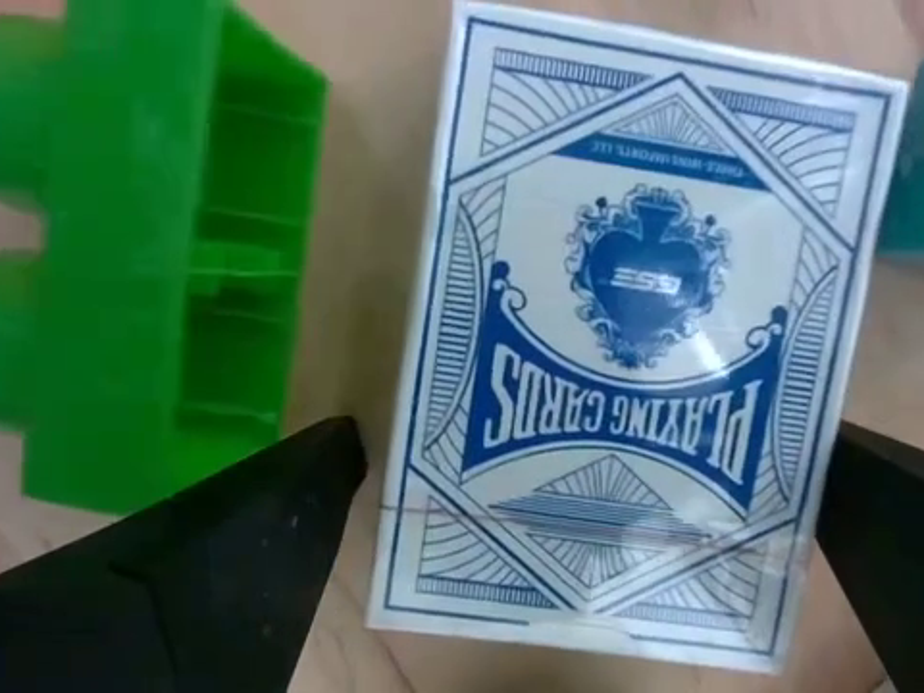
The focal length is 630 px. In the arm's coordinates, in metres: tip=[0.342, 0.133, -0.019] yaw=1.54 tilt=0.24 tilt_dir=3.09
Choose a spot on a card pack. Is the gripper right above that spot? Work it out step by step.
Card pack: at (636, 347)
Where the gripper would land: (588, 448)
Error right in the picture ≈ 0.003 m
Error up in the picture ≈ 0.021 m
Picture right, in the arm's axes = (cos(yaw), sin(yaw)) = (cos(1.54), sin(1.54)) = (0.031, 1.000)
Picture up, in the arm's axes = (-sin(yaw), cos(yaw)) = (-1.000, 0.031)
Move = error right × picture right + error up × picture up = 0.003 × (0.031, 1.000) + 0.021 × (-1.000, 0.031) = (-0.021, 0.004) m
Goal = tip + move = (0.342, 0.133) + (-0.021, 0.004) = (0.321, 0.137) m
Distance to move = √((-0.021)² + 0.004²) = 0.021 m
Lined up (within 0.02 m)? 0.021 ≥ 0.02, so no
